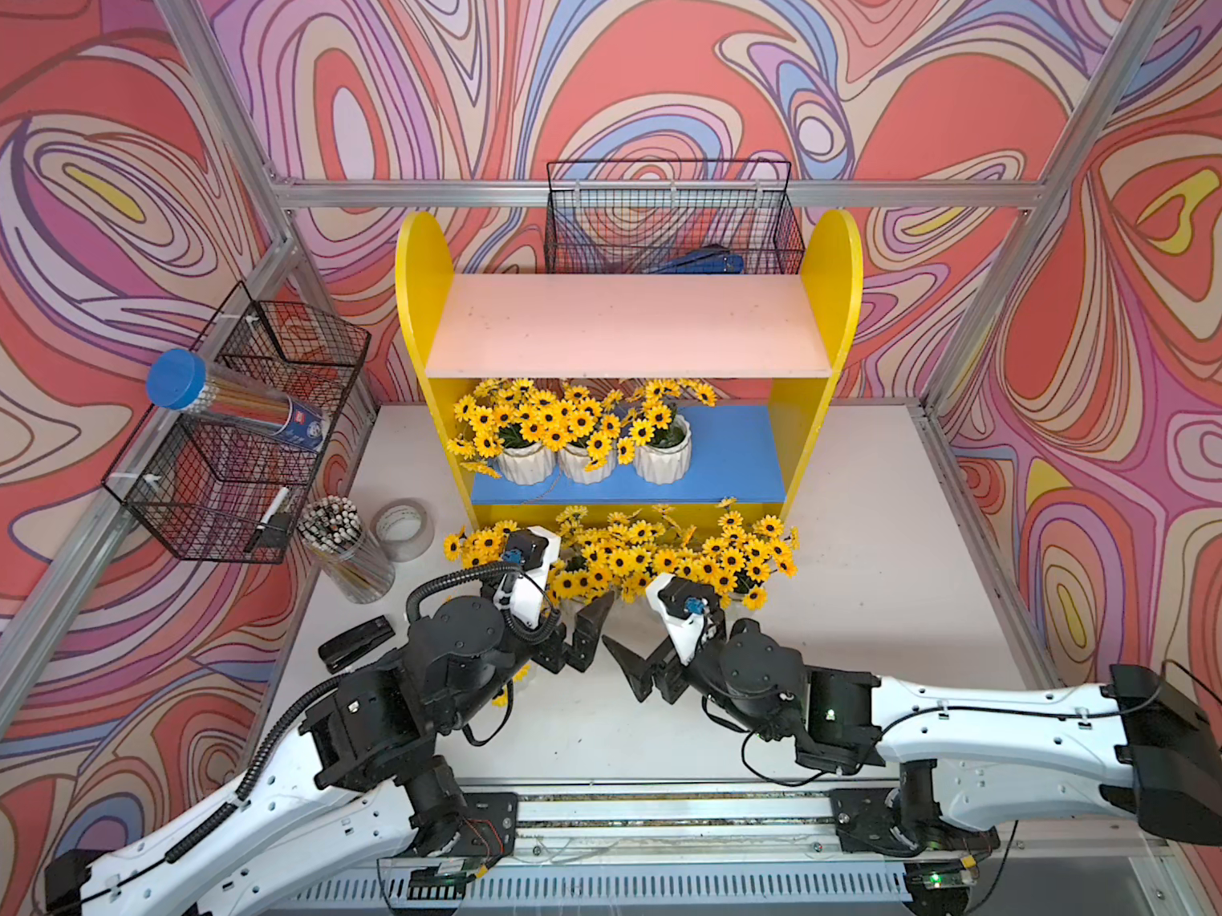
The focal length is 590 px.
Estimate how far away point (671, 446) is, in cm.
87.3
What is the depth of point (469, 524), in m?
0.944
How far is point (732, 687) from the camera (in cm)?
51.6
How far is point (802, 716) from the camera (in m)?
0.526
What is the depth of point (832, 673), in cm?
56.8
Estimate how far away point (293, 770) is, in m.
0.451
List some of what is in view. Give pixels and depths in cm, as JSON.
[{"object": "clear tube with blue cap", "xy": [305, 423], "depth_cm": 77.0}, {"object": "clear cup of pencils", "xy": [330, 528], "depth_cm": 81.5}]
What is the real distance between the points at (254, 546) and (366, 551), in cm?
17.6
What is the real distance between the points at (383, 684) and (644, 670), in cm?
25.0
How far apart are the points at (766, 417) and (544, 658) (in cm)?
57.9
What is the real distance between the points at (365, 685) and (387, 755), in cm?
6.0
